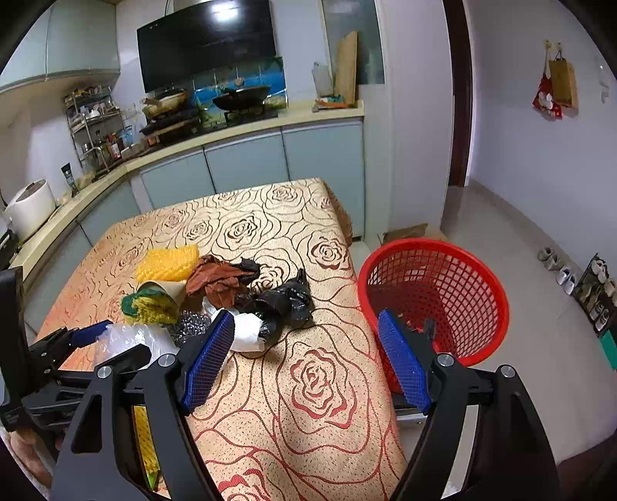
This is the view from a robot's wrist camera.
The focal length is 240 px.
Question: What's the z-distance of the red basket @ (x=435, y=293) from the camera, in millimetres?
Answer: 355 millimetres

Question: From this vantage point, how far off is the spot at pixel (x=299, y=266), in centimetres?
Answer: 31.2 centimetres

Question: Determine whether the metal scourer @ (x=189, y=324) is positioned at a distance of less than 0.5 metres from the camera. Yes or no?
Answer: yes

